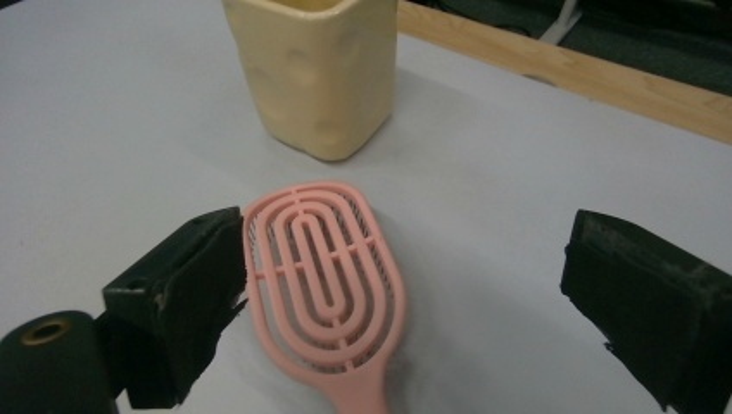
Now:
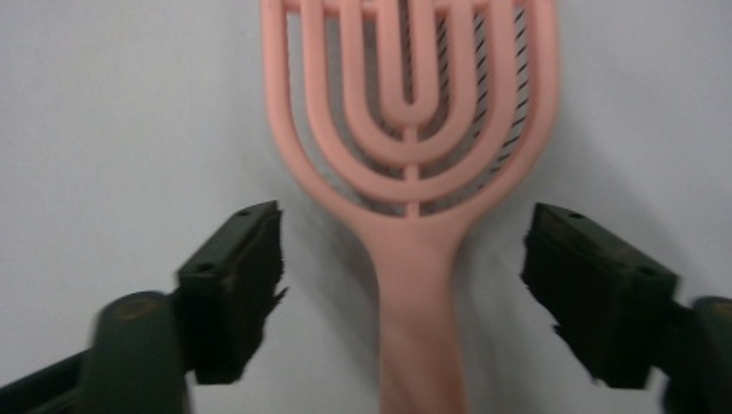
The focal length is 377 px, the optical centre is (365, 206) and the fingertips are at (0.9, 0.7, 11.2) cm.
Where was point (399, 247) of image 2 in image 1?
[346, 391]
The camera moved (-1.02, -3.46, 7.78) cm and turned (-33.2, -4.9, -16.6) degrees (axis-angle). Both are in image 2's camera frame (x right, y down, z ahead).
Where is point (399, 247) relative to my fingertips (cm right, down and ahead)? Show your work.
Same point in image 1: (346, 391)
Lens distortion: small
Corrected for the turn = (346, 391) rotated by (33.2, 4.9, 16.6) degrees = (362, 155)
Shift in y = 155 - 247 = -92 px
Pixels from centre = 155 - 206 = -51 px
Depth = (focal length * move down - pixels from centre * move ahead) / shift = (377 * (-3.46) - (-51) * 7.78) / (-92) = (-1304.42 - (-396.78)) / (-92) = -907.64 / (-92) = 9.9 cm
Right of the camera = (x - centre x) * depth / focal length = (399 - 365) * 9.9 / 377 = 0.9 cm
Down from the camera = (y - centre y) * depth / focal length = (247 - 206) * 9.9 / 377 = 1.1 cm
From the fingertips = (right, down, depth) - fingertips = (0.9, 1.1, 9.9) - (0.9, 0.7, 11.2) = (0.0, 0.4, -1.3) cm
Between the fingers? yes
